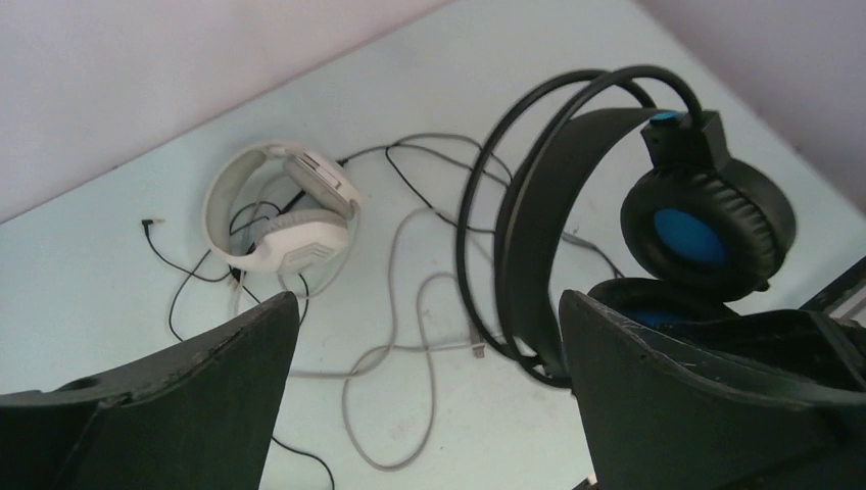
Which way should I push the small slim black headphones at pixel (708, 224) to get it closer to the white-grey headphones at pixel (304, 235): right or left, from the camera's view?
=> left
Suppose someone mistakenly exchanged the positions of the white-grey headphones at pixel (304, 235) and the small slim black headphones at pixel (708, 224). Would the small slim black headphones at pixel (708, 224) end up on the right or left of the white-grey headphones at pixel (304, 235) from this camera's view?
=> left
